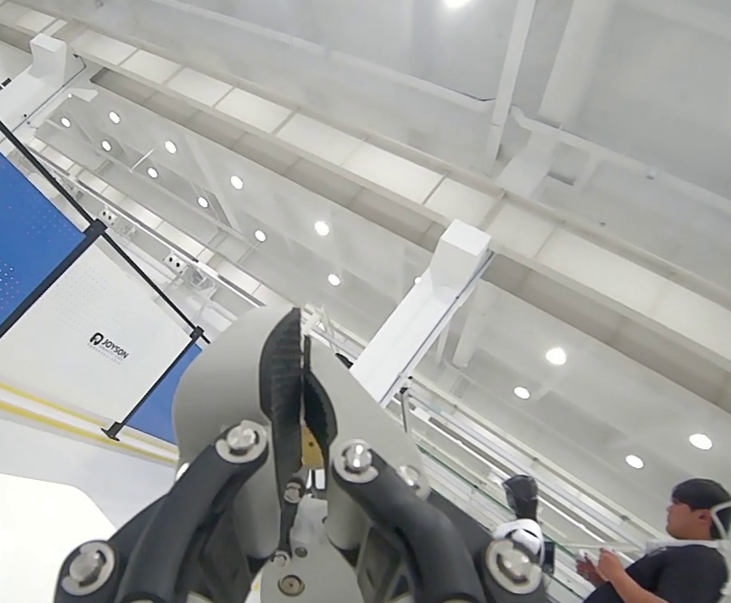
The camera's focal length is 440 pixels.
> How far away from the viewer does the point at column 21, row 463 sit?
About 1.763 meters
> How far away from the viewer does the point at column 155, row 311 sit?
About 3.040 meters
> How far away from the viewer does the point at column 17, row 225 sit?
About 1.957 meters
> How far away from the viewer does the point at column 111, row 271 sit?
About 2.563 meters
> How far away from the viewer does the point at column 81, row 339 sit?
About 2.592 meters
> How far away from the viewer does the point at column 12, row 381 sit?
About 2.287 meters
